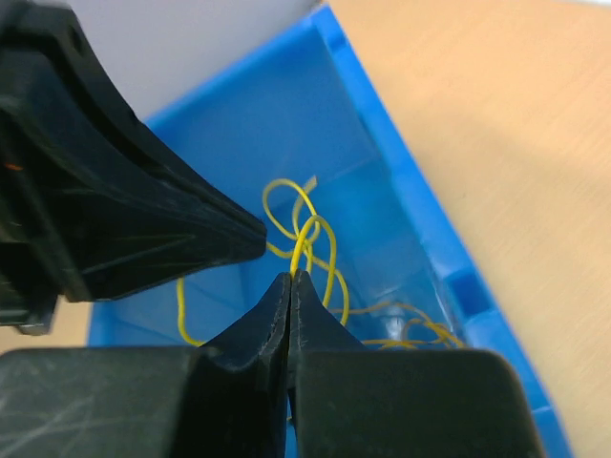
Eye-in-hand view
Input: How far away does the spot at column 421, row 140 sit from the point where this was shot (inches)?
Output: 10.6 in.
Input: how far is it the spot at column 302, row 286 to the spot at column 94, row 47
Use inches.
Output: 14.8 in.
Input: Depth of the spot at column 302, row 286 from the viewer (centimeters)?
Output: 12.3 cm.
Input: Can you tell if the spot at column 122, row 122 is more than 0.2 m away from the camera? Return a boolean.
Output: False
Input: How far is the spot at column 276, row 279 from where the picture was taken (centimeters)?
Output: 13.3 cm.
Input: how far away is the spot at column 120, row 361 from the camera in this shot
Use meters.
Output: 0.034 m.
